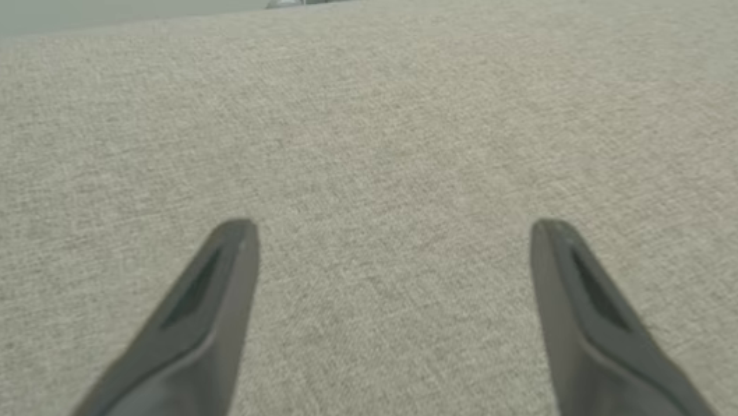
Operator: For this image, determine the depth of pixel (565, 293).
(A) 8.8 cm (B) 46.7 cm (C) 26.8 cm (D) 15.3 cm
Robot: (A)
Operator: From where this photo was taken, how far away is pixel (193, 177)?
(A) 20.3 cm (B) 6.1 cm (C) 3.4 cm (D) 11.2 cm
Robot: (A)
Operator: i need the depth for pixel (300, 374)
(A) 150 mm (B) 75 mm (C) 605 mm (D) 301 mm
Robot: (A)
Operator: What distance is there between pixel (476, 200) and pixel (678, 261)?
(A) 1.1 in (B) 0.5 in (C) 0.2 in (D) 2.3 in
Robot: (D)
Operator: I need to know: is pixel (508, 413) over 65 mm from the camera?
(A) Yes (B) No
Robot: (A)
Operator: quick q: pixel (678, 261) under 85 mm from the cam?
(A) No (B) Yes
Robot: (A)
